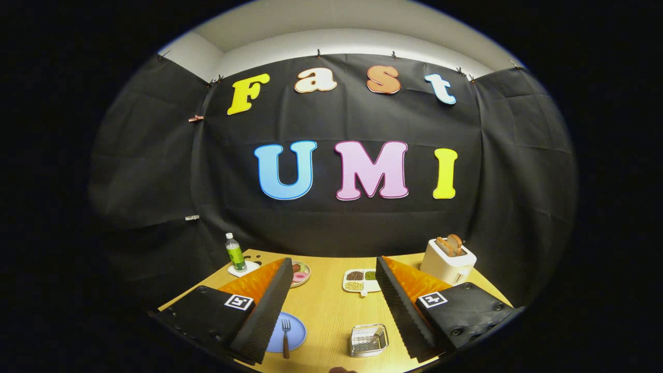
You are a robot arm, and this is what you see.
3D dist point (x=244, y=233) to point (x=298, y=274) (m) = 0.502
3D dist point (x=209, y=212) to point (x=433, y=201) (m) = 1.335
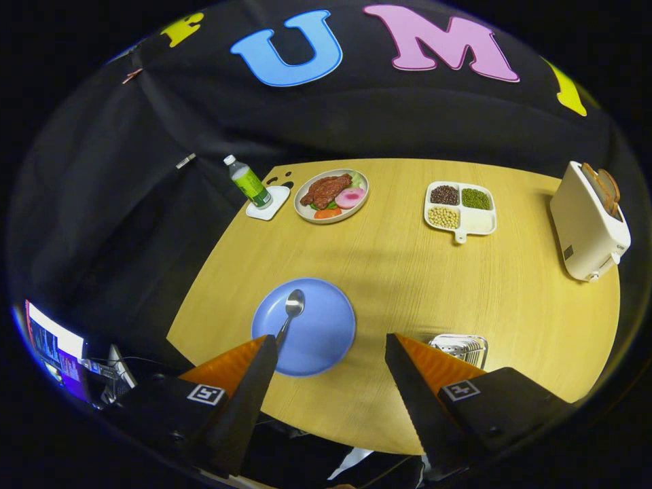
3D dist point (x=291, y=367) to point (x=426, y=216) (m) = 0.417
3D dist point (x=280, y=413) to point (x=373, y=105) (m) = 0.847
